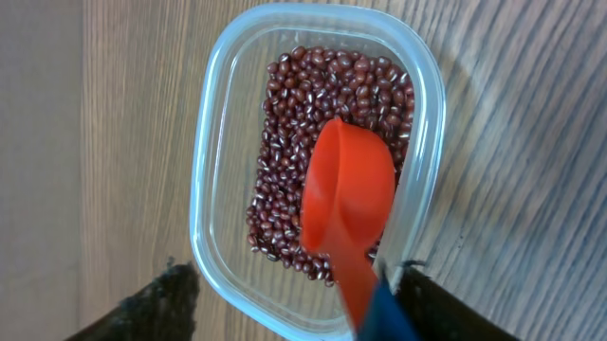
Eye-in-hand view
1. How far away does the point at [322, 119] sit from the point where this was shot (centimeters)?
It's about 17.9 cm away.
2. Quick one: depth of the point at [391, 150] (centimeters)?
Close to 16.1 cm.
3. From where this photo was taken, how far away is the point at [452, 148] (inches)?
Approximately 6.9 in.
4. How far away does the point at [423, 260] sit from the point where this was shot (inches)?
Approximately 7.6 in.
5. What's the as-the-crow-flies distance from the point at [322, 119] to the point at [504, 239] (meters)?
Best guess: 0.121 m.
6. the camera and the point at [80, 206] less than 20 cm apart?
no
